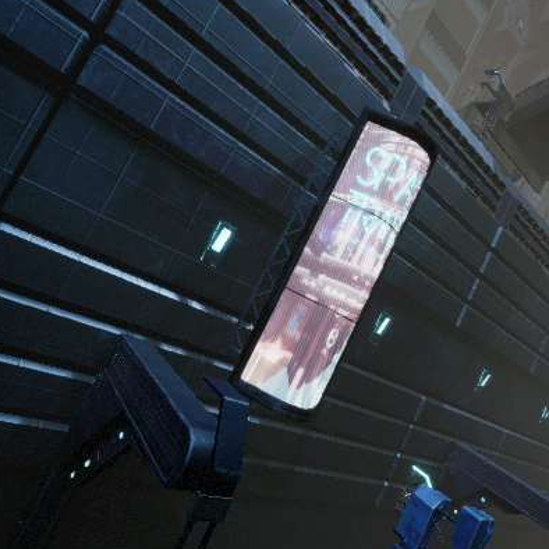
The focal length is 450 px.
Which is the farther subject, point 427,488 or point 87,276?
point 87,276

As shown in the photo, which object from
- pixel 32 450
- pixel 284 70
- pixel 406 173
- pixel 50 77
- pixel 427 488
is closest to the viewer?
pixel 427 488

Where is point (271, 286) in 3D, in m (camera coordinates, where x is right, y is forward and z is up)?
(-0.05, 9.98, -0.24)

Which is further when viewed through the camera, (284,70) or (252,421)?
(252,421)

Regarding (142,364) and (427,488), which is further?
(142,364)

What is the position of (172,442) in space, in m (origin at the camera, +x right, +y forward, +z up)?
(-1.23, 5.68, -2.04)

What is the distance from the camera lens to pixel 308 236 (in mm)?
9363

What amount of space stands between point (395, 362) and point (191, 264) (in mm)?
7052

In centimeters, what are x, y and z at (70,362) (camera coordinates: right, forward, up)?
(-347, 800, -149)

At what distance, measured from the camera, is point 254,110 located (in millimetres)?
8550

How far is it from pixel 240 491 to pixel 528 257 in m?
12.1

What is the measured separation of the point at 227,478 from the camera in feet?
14.6

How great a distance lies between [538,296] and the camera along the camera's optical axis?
1650 centimetres

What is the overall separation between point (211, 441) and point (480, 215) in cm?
1098

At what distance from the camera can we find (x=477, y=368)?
15.3 meters

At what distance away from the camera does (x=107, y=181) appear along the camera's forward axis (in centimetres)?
775

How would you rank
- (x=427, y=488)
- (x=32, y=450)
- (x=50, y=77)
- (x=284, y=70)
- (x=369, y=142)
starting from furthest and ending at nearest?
(x=369, y=142) → (x=284, y=70) → (x=32, y=450) → (x=50, y=77) → (x=427, y=488)

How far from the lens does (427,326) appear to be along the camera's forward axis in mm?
13271

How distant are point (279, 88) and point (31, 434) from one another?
7.64 metres

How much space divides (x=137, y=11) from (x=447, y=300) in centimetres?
1081

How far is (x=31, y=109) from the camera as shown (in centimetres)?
694

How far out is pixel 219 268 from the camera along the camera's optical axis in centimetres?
921

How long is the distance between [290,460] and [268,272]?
16.1ft
